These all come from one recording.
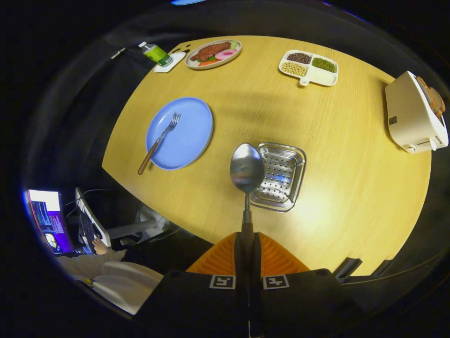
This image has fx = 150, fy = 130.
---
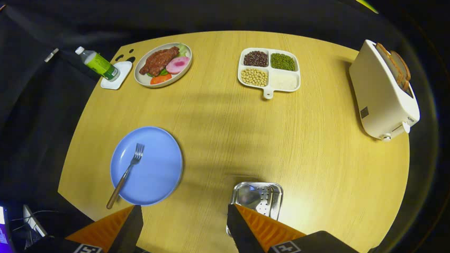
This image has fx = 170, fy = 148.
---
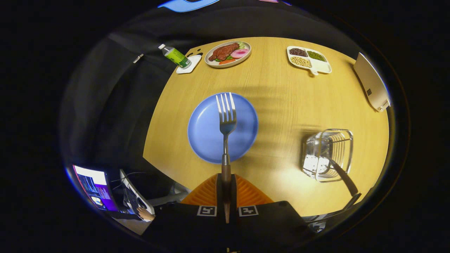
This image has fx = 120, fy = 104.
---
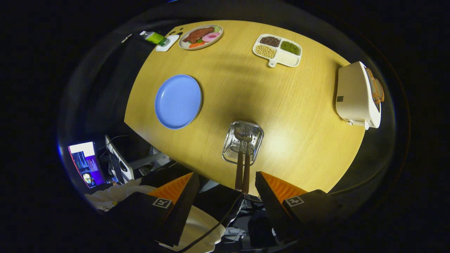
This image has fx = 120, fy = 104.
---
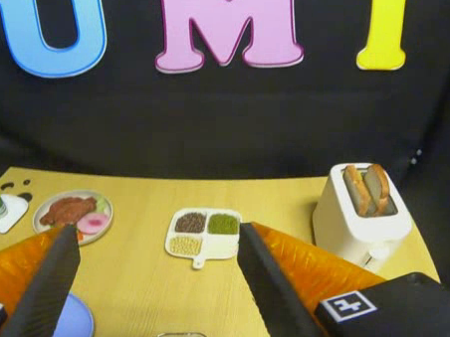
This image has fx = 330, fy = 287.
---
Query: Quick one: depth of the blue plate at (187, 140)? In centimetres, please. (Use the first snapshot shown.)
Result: 36.0
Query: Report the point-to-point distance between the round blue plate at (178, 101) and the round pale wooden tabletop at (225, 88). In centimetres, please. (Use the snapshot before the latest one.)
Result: 17.1
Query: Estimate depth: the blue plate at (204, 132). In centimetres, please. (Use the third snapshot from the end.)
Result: 32.3
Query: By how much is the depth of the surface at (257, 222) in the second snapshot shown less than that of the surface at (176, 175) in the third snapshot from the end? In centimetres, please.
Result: 23.4
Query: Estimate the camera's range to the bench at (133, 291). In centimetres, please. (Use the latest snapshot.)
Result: 56.6
